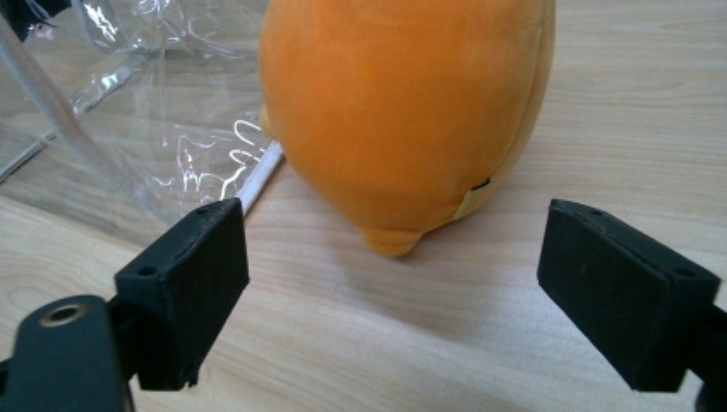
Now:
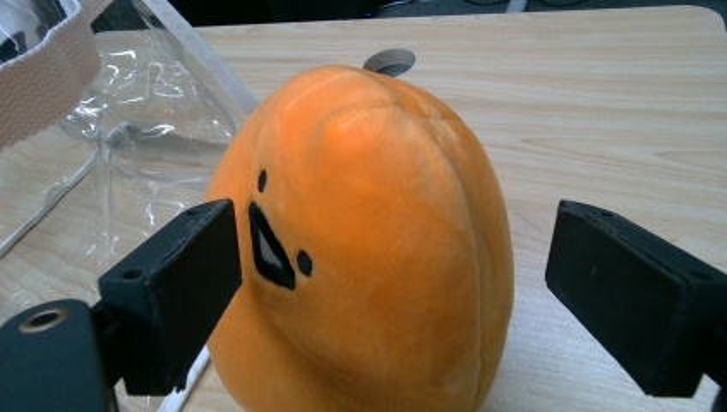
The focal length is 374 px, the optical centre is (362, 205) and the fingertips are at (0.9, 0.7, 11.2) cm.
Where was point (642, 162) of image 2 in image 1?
[648, 33]
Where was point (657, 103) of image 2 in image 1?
out of view
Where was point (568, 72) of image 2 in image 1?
out of view
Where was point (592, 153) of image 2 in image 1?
[601, 31]
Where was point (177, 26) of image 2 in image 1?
out of view
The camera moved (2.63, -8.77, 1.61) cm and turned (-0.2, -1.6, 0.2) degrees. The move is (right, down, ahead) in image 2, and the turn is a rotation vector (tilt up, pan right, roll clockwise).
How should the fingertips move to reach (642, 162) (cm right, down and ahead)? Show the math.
In image 1: (648, 33)
Lens distortion: small
With the camera's turn undone = (648, 33) rotated by (0.2, 1.6, -0.2) degrees = (665, 27)
Shift in y = 27 - 162 = -135 px
Pixels from centre = 27 - 205 = -178 px
Depth = (focal length * move down - pixels from centre * move ahead) / shift = (374 * (-8.77) - (-178) * 1.61) / (-135) = (-3279.98 - (-286.58)) / (-135) = -2993.4 / (-135) = 22.2 cm
Right of the camera: about 16.8 cm
Down from the camera: about -2.6 cm
From the fingertips = (right, down, depth) - fingertips = (16.8, -2.6, 22.2) - (0.9, 0.7, 11.2) = (15.9, -3.3, 11.0) cm
Between the fingers? no
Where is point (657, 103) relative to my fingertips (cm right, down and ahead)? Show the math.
In image 1: out of view, so can't triangulate
Depth: about 24.3 cm
Right of the camera: about 19.4 cm
Down from the camera: about -6.7 cm
From the fingertips = (right, down, depth) - fingertips = (19.4, -6.7, 24.3) - (0.9, 0.7, 11.2) = (18.5, -7.4, 13.1) cm
Between the fingers? no
